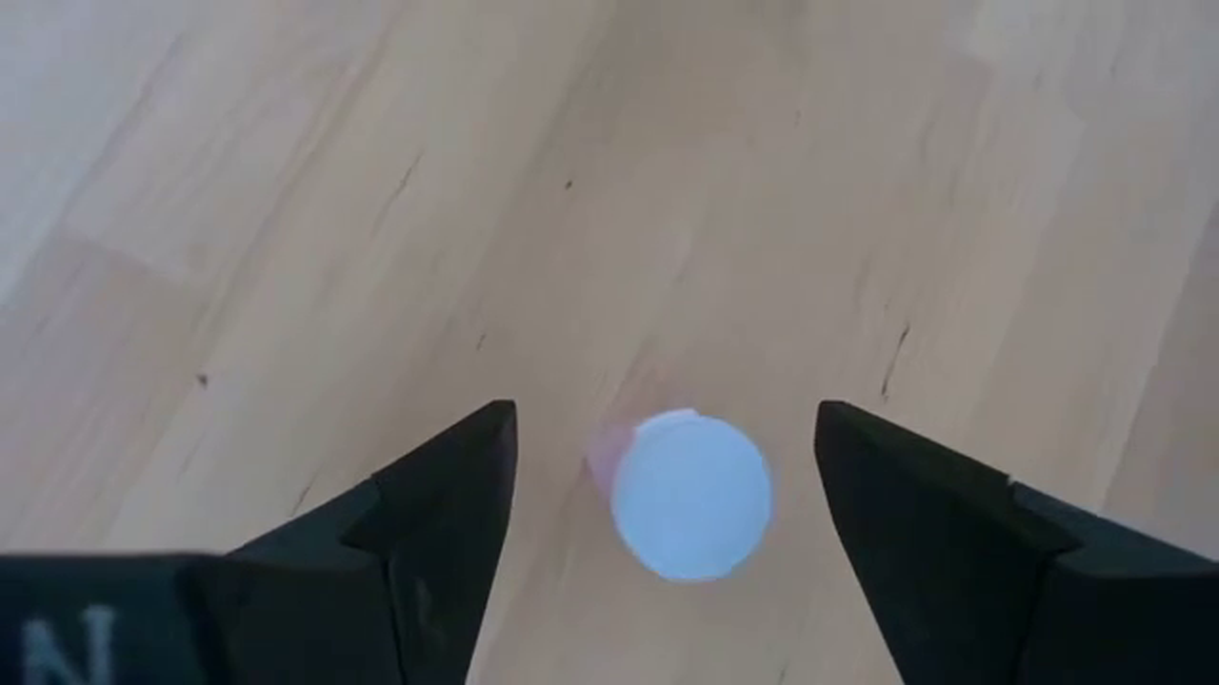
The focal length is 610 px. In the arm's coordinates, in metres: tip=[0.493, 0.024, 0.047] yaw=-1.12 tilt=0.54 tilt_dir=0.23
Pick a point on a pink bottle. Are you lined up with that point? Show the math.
Pink bottle: at (690, 489)
Going straight down, the gripper lands at: (671, 440)
Error right in the picture ≈ 0.001 m
Error up in the picture ≈ -0.008 m
Picture right, in the arm's axes = (cos(yaw), sin(yaw)) = (cos(-1.12), sin(-1.12)) = (0.436, -0.900)
Picture up, in the arm's axes = (-sin(yaw), cos(yaw)) = (0.900, 0.436)
Move = error right · picture right + error up · picture up = 0.001 · (0.436, -0.900) + (-0.008) · (0.900, 0.436) = (-0.007, -0.004) m
Target = tip + move = (0.493, 0.024) + (-0.007, -0.004) = (0.486, 0.020) m
Distance to move = √((-0.007)² + (-0.004)²) = 0.008 m
Lined up (within 0.02 m)? 0.008 < 0.02, so yes
